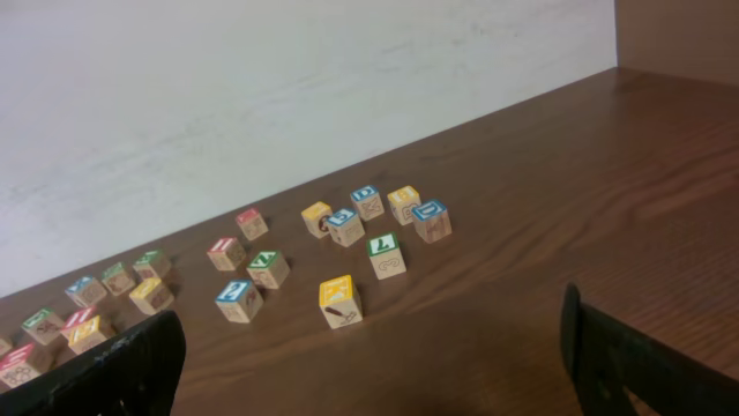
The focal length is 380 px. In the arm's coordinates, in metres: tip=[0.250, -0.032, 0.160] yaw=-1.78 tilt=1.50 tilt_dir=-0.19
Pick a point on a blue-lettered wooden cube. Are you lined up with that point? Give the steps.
Blue-lettered wooden cube: at (432, 223)
Where the gripper would land, going straight down: below the image
Gap right in the image ≈ 0.026 m
Gap up in the image ≈ 0.265 m
Image right, in the arm's axes = (cos(yaw), sin(yaw)) = (cos(-1.78), sin(-1.78)) = (-0.208, -0.978)
Image up, in the arm's axes = (-sin(yaw), cos(yaw)) = (0.978, -0.208)
Move = gap right · image right + gap up · image up = 0.026 · (-0.208, -0.978) + 0.265 · (0.978, -0.208) = (0.254, -0.081) m
New position = tip + move = (0.250, -0.032) + (0.254, -0.081) = (0.504, -0.113) m
Distance to move = √(0.254² + (-0.081)²) = 0.267 m
Lined up (within 0.02 m)? 0.267 ≥ 0.02, so no
